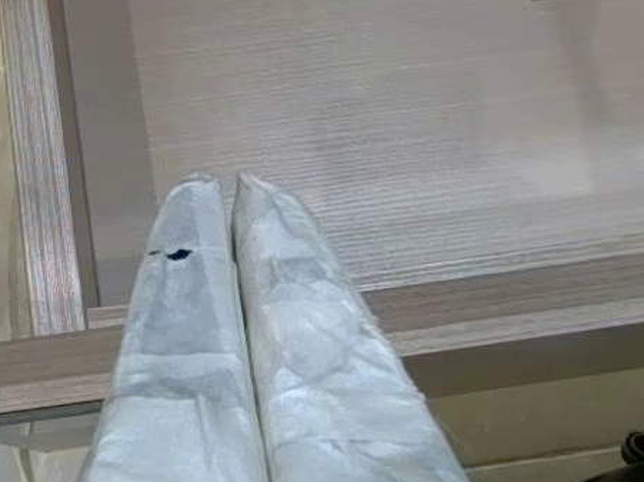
depth at the drawer located at <516, 83> ... 18.9 inches
distance between the point at <116, 244> and the point at <516, 84> ... 8.3 inches
camera range to the point at <516, 84> ... 18.9 inches
the point at <184, 116> observed depth ... 17.4 inches
the point at <103, 2> range from camera ... 17.7 inches
depth order the point at <591, 62> vs the point at <116, 244> - farther ... the point at <591, 62>
the point at <37, 53> observed depth ... 12.0 inches
the point at <486, 129> camera range ... 18.5 inches
